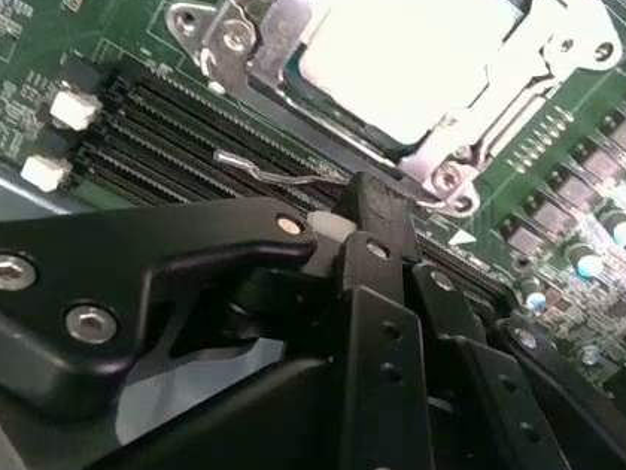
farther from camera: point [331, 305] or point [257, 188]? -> Point [257, 188]
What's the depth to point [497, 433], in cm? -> 8.0 cm
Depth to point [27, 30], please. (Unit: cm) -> 15.3 cm
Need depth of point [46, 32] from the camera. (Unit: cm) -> 15.3 cm
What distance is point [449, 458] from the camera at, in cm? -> 8.1 cm
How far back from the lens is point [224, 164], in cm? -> 17.2 cm
